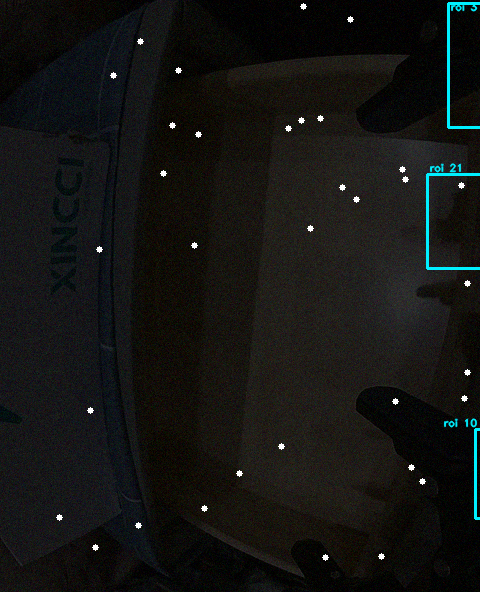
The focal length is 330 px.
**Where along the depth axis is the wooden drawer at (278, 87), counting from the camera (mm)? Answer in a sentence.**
The depth of the wooden drawer at (278, 87) is 187 millimeters.

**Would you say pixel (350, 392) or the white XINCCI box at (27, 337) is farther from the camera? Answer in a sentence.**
Of pixel (350, 392) and the white XINCCI box at (27, 337), the one with the larger depth is pixel (350, 392).

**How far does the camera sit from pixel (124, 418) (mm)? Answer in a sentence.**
The z-distance from the camera to pixel (124, 418) is 197 millimeters.

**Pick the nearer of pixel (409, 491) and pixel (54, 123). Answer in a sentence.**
In this photo, of pixel (409, 491) and pixel (54, 123), the one closer to the camera is pixel (409, 491).

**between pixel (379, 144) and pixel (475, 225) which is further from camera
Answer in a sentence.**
In this photo, of pixel (379, 144) and pixel (475, 225), the more distant one is pixel (379, 144).

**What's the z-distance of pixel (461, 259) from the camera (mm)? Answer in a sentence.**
The camera's distance to pixel (461, 259) comes out to 188 millimeters.

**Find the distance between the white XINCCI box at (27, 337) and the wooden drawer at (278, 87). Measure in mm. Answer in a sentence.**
In the real scene, the white XINCCI box at (27, 337) and the wooden drawer at (278, 87) are separated by 216 millimeters, point to point.

